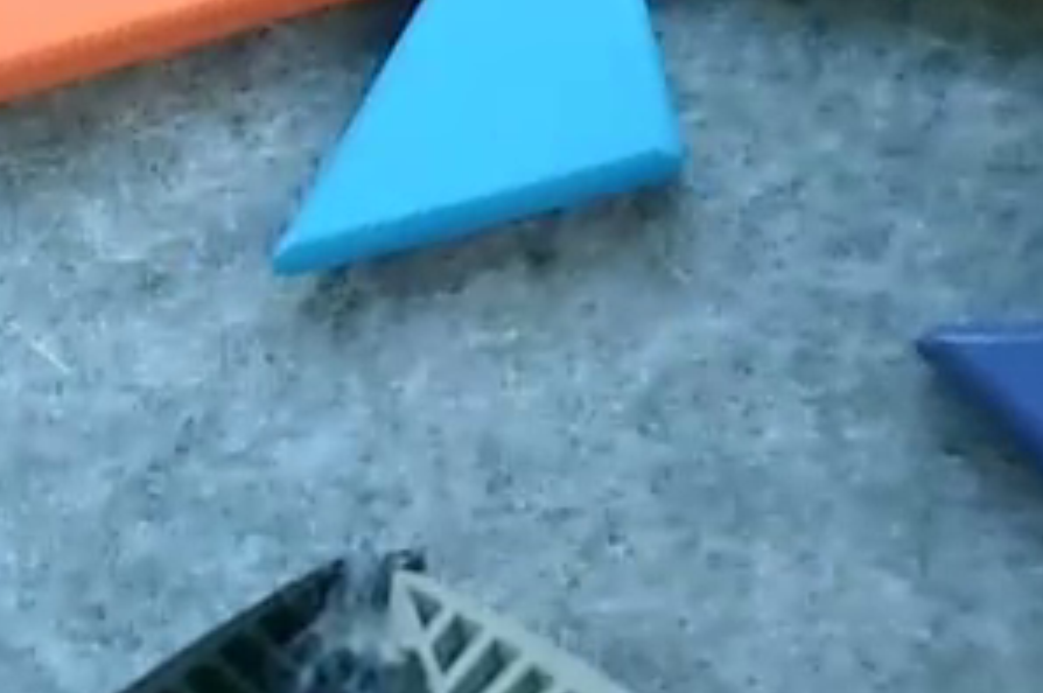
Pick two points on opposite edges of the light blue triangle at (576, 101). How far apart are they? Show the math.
True size ≈ 2.5 cm
Endpoints: (417, 7), (682, 164)
Size in pixels = √((682 − 417)² + (164 − 7)²) = 308 px
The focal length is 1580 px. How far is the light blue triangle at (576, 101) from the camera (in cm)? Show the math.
Distance = focal length × true size ÷ size in pixels = 1580 × 2.5 ÷ 308 = 12.8 cm
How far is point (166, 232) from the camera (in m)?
0.14
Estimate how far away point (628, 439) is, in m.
0.13
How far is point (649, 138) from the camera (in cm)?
12.4
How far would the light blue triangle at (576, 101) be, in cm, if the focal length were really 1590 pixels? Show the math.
Distance = focal length × true size ÷ size in pixels = 1590 × 2.5 ÷ 308 = 12.9 cm
